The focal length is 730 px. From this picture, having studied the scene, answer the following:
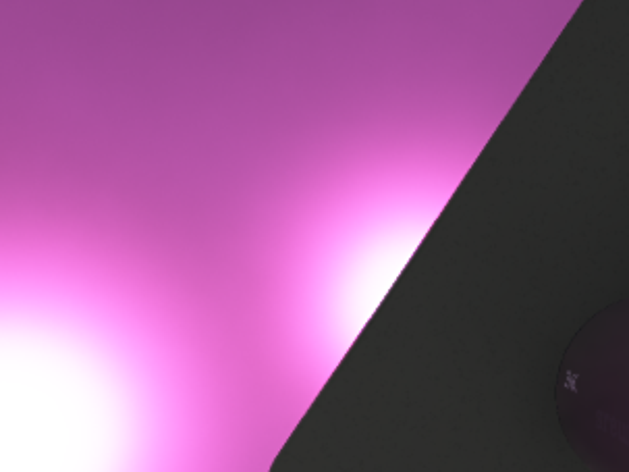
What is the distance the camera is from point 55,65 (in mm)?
201

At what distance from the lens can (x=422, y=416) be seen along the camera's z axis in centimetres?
19.4

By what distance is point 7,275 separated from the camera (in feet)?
0.650

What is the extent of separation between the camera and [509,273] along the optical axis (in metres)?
0.195

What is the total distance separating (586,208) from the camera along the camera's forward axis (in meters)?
0.196

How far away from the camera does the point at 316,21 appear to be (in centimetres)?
20.0

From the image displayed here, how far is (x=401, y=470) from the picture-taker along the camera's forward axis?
0.193m

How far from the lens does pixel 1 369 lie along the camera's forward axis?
0.197 m

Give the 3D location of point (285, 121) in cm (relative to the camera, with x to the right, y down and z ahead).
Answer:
(-0.7, -3.0, 19.9)

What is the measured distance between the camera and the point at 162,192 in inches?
7.82
